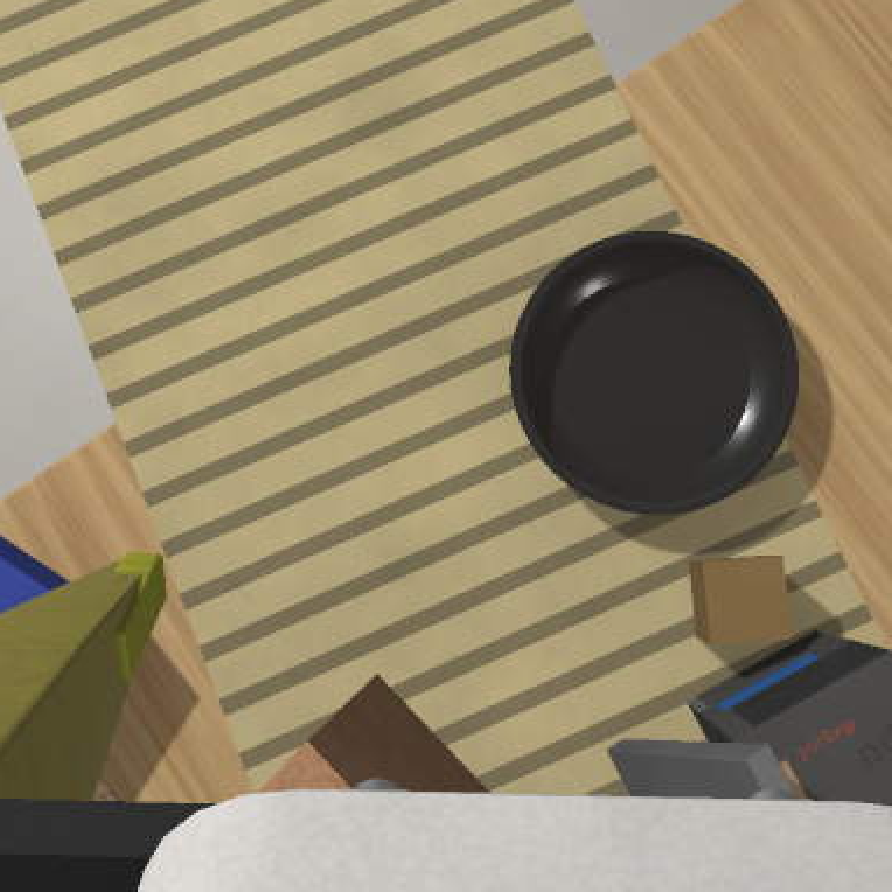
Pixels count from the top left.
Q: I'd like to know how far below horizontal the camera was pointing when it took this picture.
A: About 84°.
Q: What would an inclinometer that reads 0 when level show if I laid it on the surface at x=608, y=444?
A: About 0°.
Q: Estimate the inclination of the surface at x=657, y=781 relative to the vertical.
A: About 18°.
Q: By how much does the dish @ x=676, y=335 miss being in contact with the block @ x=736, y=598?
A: About 1.7cm.
